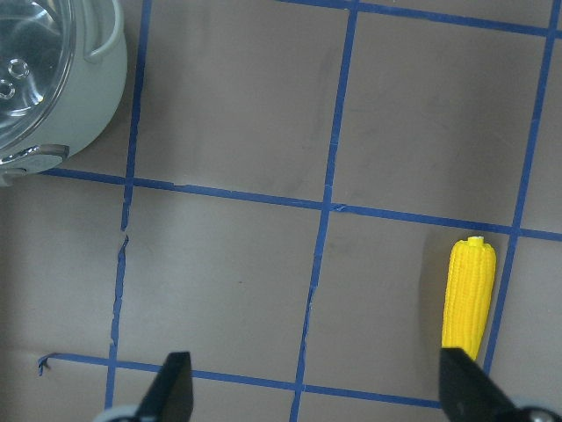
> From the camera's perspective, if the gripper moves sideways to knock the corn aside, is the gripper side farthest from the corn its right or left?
left
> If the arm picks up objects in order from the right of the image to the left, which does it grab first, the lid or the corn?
the corn
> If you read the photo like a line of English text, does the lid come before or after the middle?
before
